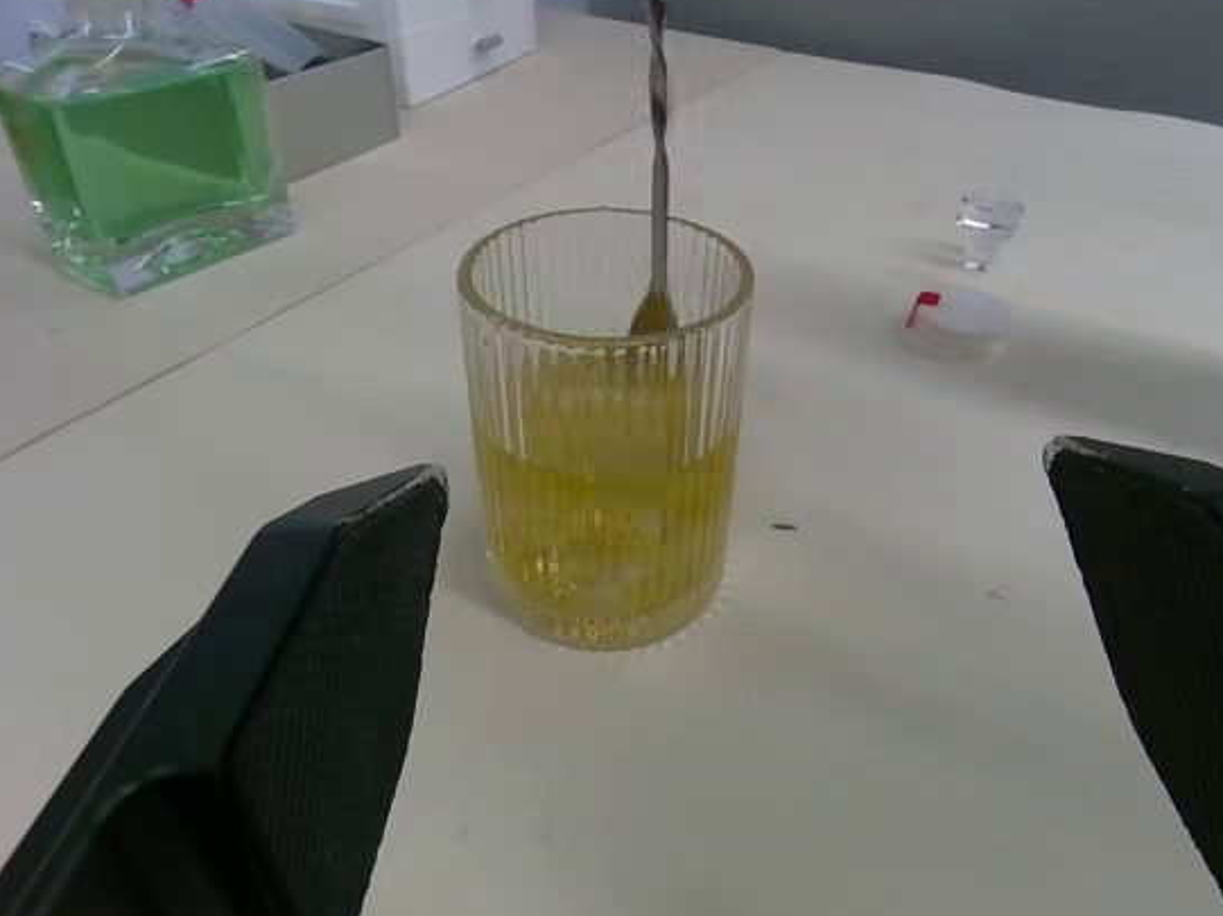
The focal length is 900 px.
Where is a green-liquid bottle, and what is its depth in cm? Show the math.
Location: (136, 150)
Opposite edges: (16, 156), (257, 58)
Size in the image = sqrt((257 - 16)**2 + (156 - 58)**2) = 260 px
Real size ~ 10.6 cm
Distance from the camera = focal length * real size / size in the image = 900 * 10.6 / 260 = 36.7 cm
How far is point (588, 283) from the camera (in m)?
0.236
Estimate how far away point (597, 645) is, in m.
0.236
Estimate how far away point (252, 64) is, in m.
0.386
